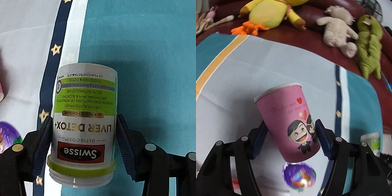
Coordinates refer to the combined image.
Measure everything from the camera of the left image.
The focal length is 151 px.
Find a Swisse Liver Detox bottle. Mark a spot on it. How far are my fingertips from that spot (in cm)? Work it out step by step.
Where the fingertips would meet: at (85, 123), depth ≈ 12.9 cm
Swisse Liver Detox bottle: at (84, 122), depth ≈ 9.2 cm
Ahead = object depth - fingertip depth = 9.2 - 12.9 = -3.7 cm
Right of the fingertips ≈ -0.1 cm
Down from the fingertips ≈ -1.1 cm
Distance = √(ahead² + right² + down²) = √((-3.7)² + (-0.1)² + (-1.1)²) = 3.9 cm
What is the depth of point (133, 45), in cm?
15.8
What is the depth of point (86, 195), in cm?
13.9
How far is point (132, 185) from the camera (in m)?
0.12
